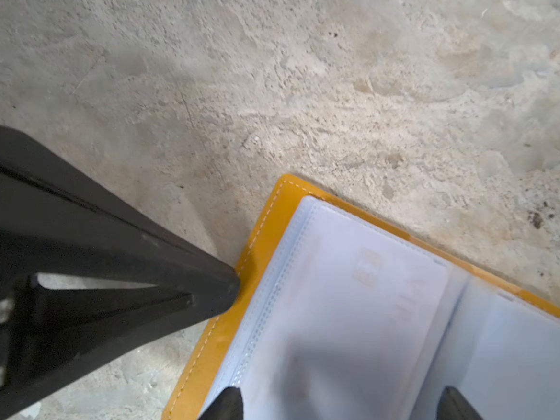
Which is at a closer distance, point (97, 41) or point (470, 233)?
point (470, 233)

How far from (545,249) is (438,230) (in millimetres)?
42

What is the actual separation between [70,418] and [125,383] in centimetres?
2.5

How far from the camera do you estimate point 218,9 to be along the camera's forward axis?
0.538 feet

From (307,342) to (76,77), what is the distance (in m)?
0.158

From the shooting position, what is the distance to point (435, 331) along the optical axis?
107mm

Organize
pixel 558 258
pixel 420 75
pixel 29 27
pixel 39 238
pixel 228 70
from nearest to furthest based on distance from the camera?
pixel 39 238 < pixel 558 258 < pixel 420 75 < pixel 228 70 < pixel 29 27

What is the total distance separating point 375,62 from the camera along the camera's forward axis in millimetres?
141

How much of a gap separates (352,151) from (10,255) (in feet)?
0.359

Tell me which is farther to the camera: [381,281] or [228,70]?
[228,70]

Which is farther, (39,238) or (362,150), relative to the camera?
(362,150)

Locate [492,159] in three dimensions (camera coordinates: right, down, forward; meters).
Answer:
(0.088, -0.020, 0.122)

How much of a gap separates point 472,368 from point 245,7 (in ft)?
0.572

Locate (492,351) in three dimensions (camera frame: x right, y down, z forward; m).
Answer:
(0.075, 0.047, 0.101)

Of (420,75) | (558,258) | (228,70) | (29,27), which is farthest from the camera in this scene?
(29,27)

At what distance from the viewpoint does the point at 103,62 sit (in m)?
0.172

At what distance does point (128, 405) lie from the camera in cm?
13.9

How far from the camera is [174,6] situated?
0.170 m

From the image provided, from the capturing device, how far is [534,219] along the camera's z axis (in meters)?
0.114

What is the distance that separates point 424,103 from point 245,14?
9.3 centimetres

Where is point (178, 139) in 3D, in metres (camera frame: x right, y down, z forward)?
(-0.044, -0.029, 0.156)

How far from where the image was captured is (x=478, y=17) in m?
0.134

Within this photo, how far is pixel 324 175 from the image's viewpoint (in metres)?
0.137
